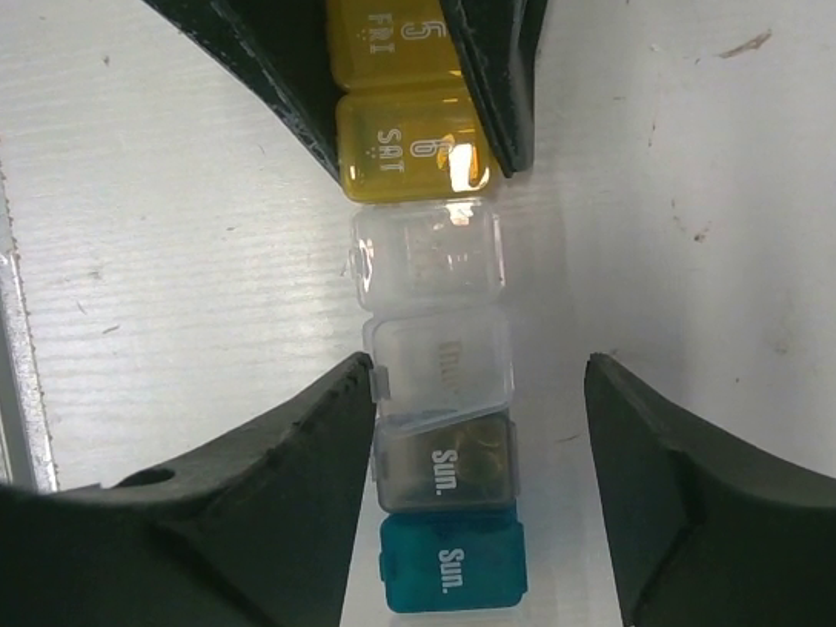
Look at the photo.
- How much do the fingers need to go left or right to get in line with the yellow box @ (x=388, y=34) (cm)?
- left 2.5 cm
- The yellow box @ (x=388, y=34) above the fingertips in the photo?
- yes
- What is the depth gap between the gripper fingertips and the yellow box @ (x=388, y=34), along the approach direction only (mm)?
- 69 mm
